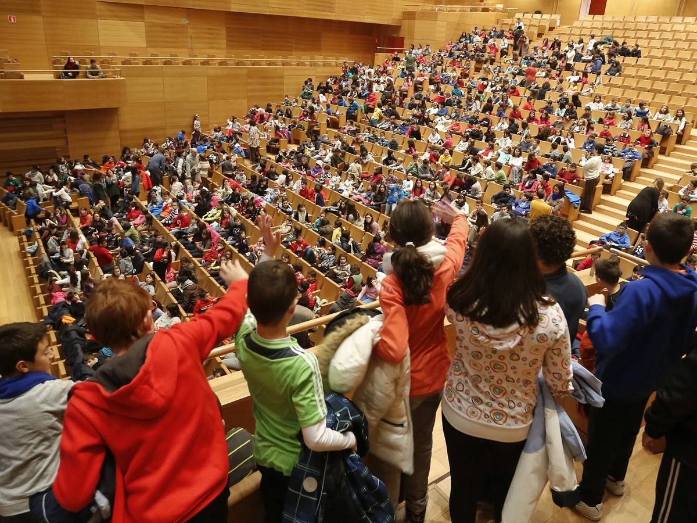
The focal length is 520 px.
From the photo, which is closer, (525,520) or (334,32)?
(525,520)

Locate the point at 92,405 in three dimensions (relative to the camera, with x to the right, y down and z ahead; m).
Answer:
(-0.56, 0.31, 1.14)

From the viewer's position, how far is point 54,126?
38.3 ft

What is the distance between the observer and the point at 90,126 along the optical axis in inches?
477

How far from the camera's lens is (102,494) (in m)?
1.17

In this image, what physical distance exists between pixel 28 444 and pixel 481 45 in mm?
17314

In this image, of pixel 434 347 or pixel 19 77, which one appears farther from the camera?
pixel 19 77

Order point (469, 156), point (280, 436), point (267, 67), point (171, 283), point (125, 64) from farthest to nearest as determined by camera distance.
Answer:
1. point (267, 67)
2. point (125, 64)
3. point (469, 156)
4. point (171, 283)
5. point (280, 436)

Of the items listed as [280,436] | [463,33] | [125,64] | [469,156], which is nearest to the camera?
[280,436]

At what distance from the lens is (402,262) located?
1.47 meters

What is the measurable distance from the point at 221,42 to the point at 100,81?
18.1 ft

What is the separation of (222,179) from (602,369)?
9808 millimetres

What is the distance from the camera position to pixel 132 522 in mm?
1189

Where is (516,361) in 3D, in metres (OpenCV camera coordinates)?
(0.46, 0.28, 1.44)

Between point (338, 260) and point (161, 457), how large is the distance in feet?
19.2

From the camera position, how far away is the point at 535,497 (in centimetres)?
157

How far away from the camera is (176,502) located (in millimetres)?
1223

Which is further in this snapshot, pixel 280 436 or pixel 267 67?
pixel 267 67

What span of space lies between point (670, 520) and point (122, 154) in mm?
12219

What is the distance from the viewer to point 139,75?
1298cm

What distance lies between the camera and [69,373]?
16.0 feet

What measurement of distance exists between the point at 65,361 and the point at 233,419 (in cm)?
365

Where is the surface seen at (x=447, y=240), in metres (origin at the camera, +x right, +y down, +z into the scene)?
(0.35, -0.07, 1.82)
